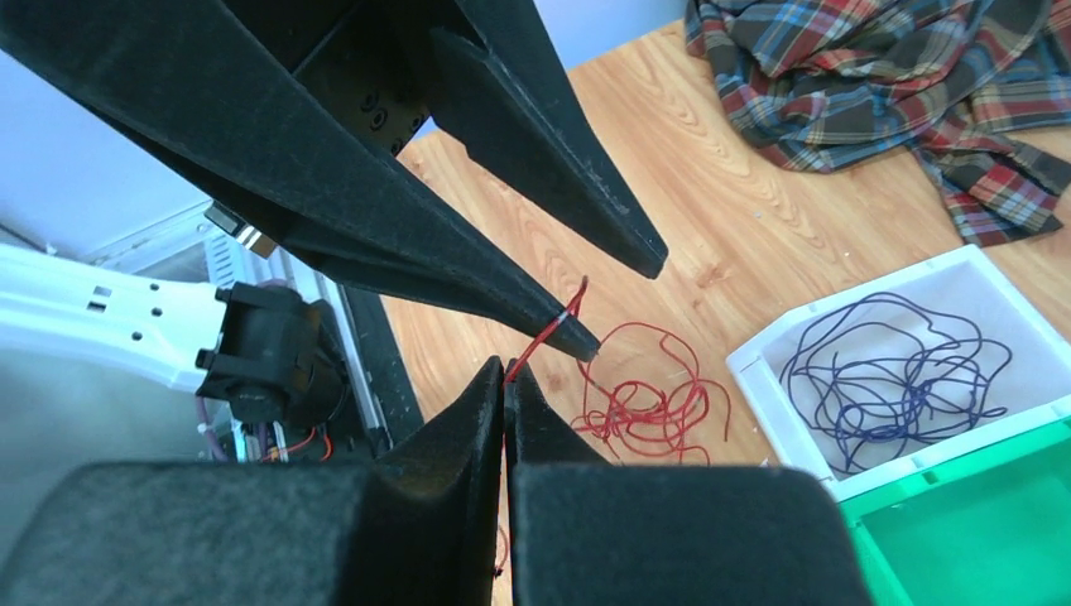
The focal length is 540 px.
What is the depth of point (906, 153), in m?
0.512
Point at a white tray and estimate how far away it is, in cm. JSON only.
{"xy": [957, 284], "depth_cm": 38.0}
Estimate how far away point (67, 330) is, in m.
0.312
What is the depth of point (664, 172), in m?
0.551
